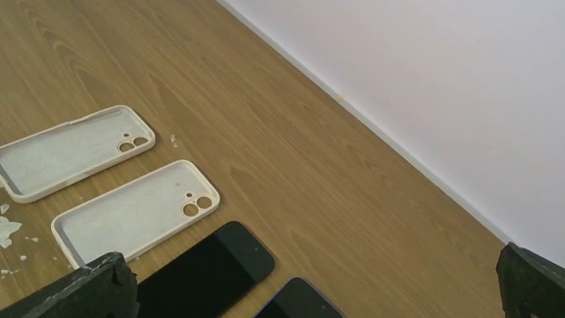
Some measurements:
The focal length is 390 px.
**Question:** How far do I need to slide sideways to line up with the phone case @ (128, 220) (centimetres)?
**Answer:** left by 19.0 cm

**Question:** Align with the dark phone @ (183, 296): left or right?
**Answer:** left

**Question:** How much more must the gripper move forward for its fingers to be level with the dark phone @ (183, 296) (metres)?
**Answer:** 0.179 m

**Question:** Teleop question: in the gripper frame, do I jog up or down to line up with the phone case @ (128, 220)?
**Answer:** down

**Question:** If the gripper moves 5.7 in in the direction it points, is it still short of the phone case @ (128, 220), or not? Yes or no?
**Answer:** yes

